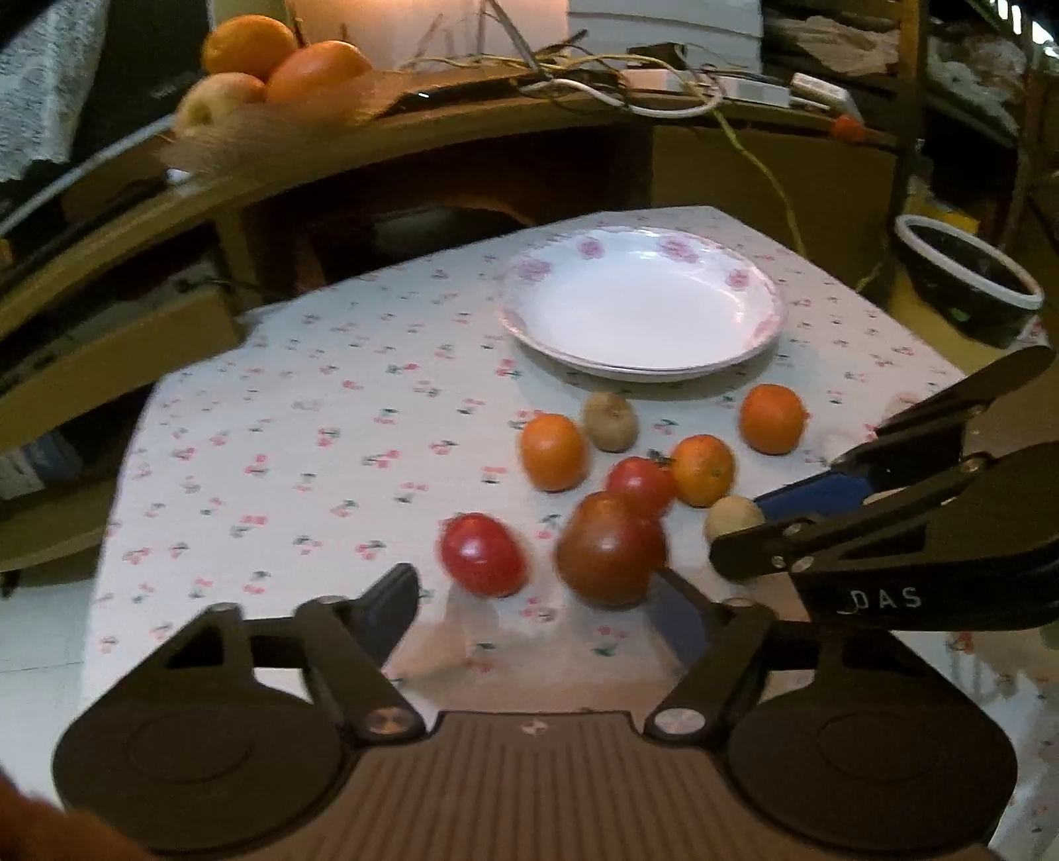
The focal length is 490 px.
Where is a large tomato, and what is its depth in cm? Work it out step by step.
Pixel: (609, 550)
Edges: (582, 599), (640, 503)
Size in pixels = sqrt((640 - 582)^2 + (599 - 503)^2) = 112 px
Physical size ≈ 4.1 cm
Distance from the camera = focal length * physical size / size in pixels = 490 * 4.1 / 112 = 17.9 cm
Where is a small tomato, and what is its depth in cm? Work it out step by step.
Pixel: (482, 555)
Edges: (455, 516), (509, 595)
Size in pixels = sqrt((509 - 455)^2 + (595 - 516)^2) = 96 px
Physical size ≈ 3.7 cm
Distance from the camera = focal length * physical size / size in pixels = 490 * 3.7 / 96 = 18.9 cm
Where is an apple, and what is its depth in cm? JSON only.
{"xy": [223, 97], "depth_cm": 24.0}
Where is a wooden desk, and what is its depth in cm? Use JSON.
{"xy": [464, 126], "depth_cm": 33.4}
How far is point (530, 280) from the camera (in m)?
0.32
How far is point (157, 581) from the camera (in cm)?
19.5
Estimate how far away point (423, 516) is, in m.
0.22
